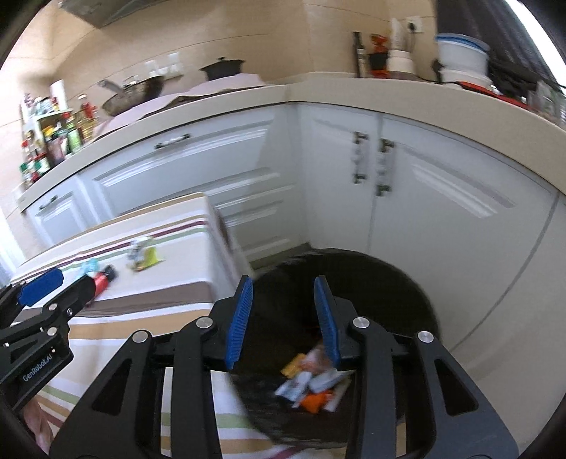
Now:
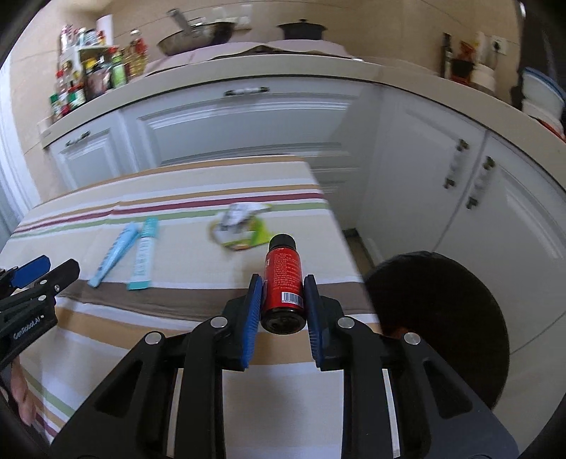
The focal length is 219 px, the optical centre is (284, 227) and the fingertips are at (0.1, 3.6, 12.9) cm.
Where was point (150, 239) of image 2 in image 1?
[95, 273]
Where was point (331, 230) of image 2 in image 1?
[201, 246]
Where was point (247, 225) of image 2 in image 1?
[141, 253]
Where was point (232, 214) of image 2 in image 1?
[132, 247]
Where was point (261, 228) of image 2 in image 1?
[153, 254]
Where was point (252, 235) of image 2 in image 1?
[143, 259]
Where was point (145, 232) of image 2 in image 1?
[91, 268]
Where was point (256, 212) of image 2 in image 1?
[142, 243]
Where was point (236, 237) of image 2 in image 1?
[135, 262]
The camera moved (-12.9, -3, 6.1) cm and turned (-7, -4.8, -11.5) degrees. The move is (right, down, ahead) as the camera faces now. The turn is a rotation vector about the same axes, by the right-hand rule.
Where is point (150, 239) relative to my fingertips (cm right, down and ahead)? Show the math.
Same point in image 1: (95, 273)
Lens distortion: noticeable, but triangulation still works here
With the camera's turn undone = (95, 273) rotated by (7, 4.8, 11.5) degrees = (124, 210)
Parallax in y = 210 - 239 = -29 px
Pixels from centre = 210 - 227 = -17 px
Depth = (focal length * move down - pixels from centre * move ahead) / parallax = (219 * (-3) - (-17) * 6.1) / (-29) = (-657 - (-103.7)) / (-29) = -553.3 / (-29) = 19.1 cm
Right of the camera ~ -13.6 cm
Down from the camera ~ 1.2 cm
From the fingertips = (right, down, depth) - fingertips = (-13.6, 1.2, 19.1) - (0.1, 3.6, 12.9) = (-13.7, -2.4, 6.2) cm
Between the fingers? no
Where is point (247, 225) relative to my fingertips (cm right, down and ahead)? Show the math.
Same point in image 1: (141, 253)
Lens distortion: too large to triangulate
Depth by eye ~ 18.3 cm
Right of the camera = (x - centre x) * depth / focal length = (247 - 284) * 18.3 / 219 = -3.1 cm
Down from the camera = (y - centre y) * depth / focal length = (225 - 227) * 18.3 / 219 = -0.2 cm
From the fingertips = (right, down, depth) - fingertips = (-3.1, -0.2, 18.3) - (0.1, 3.6, 12.9) = (-3.2, -3.8, 5.4) cm
Between the fingers? no
